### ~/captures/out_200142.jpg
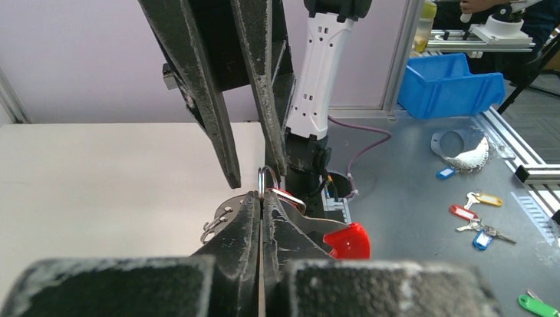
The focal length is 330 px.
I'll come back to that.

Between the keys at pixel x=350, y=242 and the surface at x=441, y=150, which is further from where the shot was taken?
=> the surface at x=441, y=150
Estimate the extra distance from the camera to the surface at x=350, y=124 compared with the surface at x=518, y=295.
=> approx. 33 cm
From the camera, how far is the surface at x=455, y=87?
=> approx. 81 cm
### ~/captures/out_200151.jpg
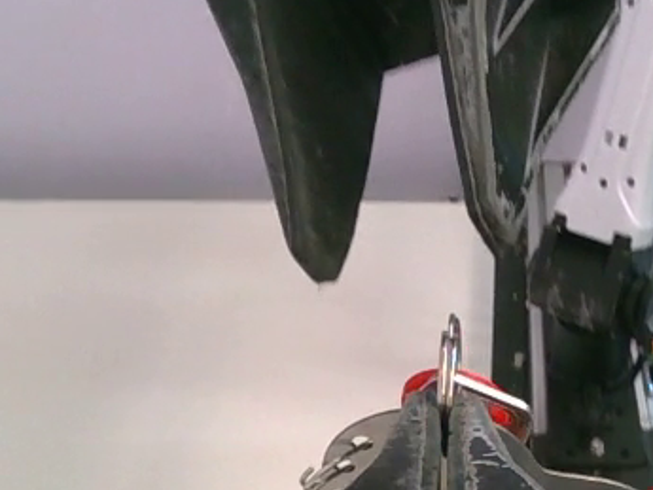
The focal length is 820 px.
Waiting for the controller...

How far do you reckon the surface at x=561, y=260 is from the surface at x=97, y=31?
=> approx. 55 cm
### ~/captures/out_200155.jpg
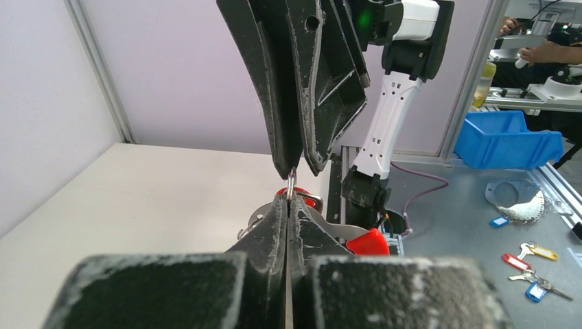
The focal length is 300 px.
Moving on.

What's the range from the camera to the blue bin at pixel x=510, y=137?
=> approx. 75 cm
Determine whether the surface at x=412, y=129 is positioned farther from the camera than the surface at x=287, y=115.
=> yes
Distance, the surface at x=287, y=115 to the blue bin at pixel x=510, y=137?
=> approx. 81 cm
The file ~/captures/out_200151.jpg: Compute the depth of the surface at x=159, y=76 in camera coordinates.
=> approx. 89 cm
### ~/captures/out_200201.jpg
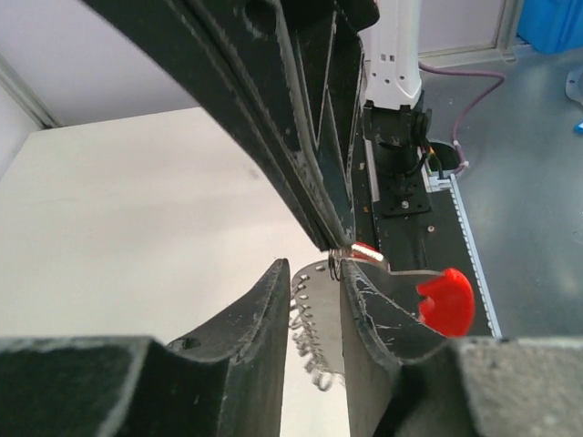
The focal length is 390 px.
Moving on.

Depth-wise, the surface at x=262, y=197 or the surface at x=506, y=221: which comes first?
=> the surface at x=506, y=221
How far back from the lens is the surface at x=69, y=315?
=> approx. 59 cm
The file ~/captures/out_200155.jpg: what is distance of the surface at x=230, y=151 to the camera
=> approx. 98 cm
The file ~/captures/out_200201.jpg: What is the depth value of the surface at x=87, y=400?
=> approx. 3 cm
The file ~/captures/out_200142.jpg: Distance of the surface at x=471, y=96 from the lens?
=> approx. 85 cm
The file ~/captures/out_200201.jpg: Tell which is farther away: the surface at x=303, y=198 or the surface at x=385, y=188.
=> the surface at x=385, y=188
